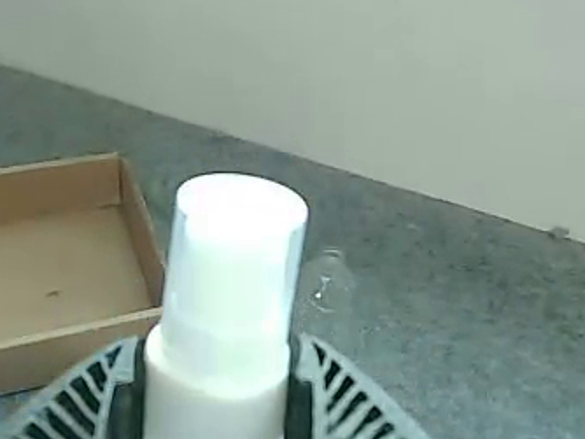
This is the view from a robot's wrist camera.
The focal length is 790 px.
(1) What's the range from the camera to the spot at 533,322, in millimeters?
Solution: 492 millimeters
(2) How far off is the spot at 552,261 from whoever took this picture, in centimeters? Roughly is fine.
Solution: 53 centimeters
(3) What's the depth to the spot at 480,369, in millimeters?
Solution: 463 millimeters
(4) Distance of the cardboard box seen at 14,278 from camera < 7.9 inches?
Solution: nope
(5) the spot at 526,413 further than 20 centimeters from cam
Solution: yep
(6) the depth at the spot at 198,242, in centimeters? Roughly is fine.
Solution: 11 centimeters
